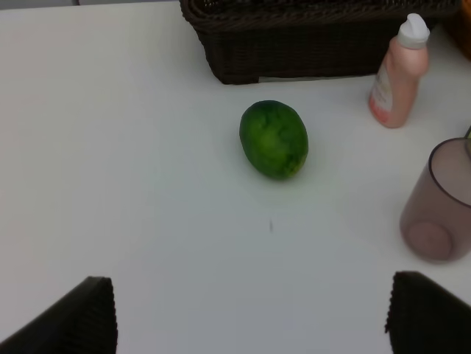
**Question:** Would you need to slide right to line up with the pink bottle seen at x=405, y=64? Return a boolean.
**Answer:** true

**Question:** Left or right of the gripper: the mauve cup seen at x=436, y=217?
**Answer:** right

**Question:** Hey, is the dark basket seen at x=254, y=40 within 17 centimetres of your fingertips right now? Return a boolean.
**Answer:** false

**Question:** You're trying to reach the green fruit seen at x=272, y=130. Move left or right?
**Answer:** right

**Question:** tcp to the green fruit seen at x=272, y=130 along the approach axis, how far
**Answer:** 30.5 centimetres

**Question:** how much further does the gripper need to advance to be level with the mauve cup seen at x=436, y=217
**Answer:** 20.8 centimetres

